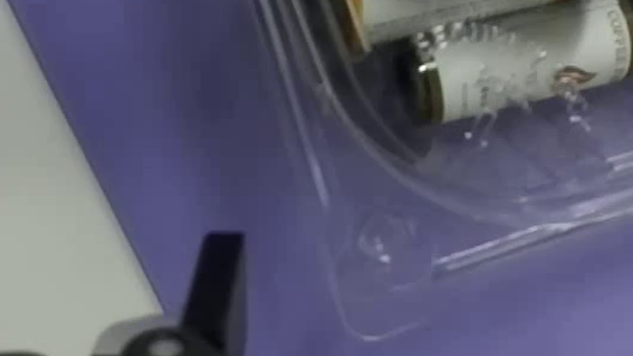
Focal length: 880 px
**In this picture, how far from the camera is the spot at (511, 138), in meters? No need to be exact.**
0.25 m

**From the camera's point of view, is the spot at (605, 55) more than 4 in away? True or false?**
true

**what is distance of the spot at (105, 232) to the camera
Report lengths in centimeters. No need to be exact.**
24 cm

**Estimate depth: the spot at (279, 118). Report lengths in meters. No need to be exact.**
0.24 m

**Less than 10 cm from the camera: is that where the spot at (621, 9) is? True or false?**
false

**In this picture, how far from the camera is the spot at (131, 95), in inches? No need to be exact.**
9 in

